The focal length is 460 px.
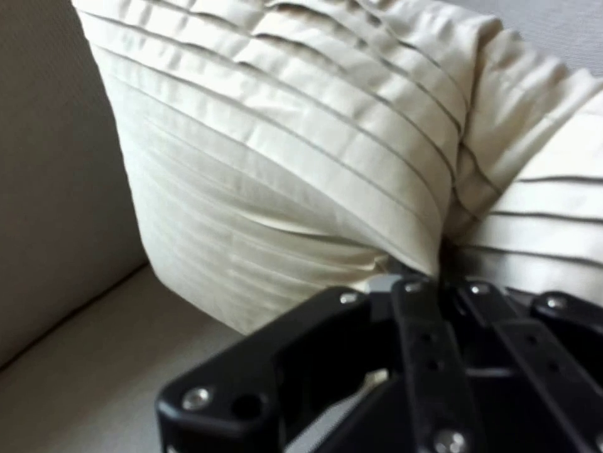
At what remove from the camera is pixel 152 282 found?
52.1 cm

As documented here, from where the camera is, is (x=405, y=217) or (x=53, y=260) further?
(x=53, y=260)

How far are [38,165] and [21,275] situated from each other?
14.0 cm

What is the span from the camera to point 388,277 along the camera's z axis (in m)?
0.144

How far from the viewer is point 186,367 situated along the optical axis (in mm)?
455

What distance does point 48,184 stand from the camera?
16.35 inches

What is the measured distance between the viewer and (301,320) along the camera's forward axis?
11.0cm

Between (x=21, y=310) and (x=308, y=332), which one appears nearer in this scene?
(x=308, y=332)

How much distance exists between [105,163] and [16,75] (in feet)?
0.315

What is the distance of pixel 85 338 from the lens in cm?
53.7

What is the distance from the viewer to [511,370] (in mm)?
91

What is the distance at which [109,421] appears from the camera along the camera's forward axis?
475 millimetres

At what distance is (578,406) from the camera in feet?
0.242

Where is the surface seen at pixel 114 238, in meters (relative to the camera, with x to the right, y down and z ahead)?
(-0.193, 0.012, 0.489)

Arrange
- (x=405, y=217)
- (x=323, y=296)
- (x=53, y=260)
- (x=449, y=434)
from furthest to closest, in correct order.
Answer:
(x=53, y=260) → (x=405, y=217) → (x=323, y=296) → (x=449, y=434)

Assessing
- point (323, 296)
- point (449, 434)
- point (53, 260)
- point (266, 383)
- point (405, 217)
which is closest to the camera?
point (449, 434)

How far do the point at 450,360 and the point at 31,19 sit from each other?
1.203 ft

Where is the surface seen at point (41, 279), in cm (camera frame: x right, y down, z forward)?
(-26.8, 5.4, 49.3)

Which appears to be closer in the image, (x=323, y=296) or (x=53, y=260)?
(x=323, y=296)

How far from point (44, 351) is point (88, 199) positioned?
233mm

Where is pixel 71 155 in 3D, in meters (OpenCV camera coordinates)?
(-0.194, -0.060, 0.403)

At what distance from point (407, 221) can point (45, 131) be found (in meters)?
0.343

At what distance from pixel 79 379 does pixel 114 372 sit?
51 millimetres
